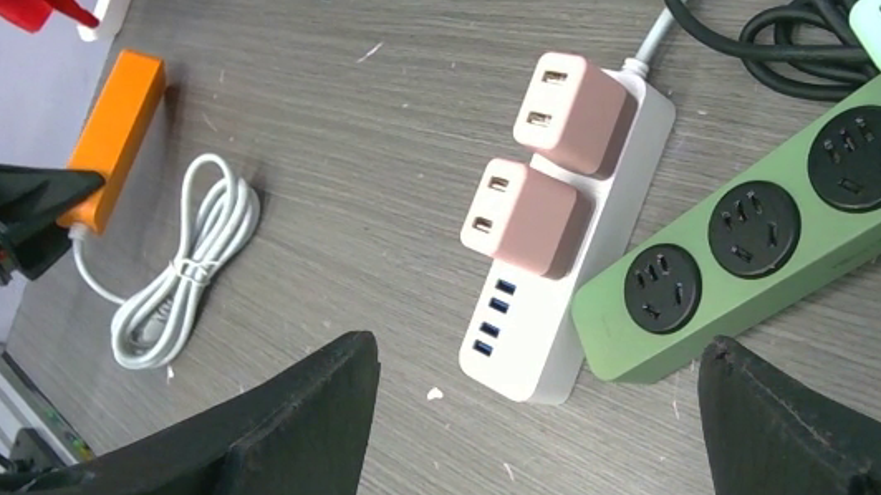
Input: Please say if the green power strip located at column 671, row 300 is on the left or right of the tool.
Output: Looks like right.
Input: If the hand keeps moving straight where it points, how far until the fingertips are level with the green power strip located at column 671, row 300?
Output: Estimated 8.7 cm.
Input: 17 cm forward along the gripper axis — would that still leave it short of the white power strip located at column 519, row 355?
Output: No
